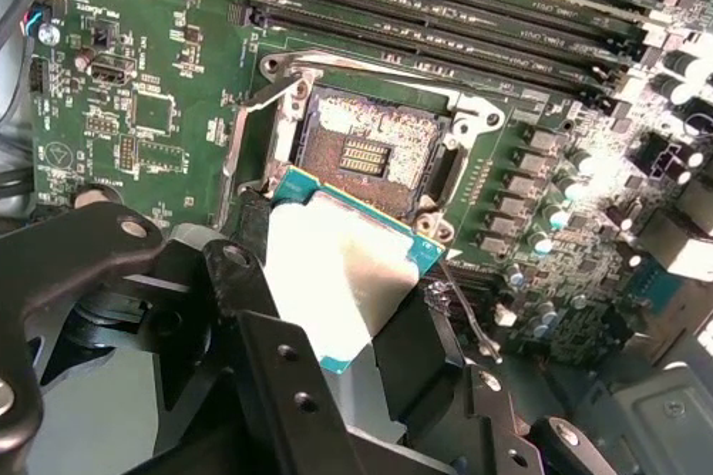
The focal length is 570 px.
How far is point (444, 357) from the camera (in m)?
0.119
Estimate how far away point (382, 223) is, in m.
0.136
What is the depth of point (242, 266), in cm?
11.4
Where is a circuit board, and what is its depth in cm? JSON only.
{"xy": [584, 51], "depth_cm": 21.6}
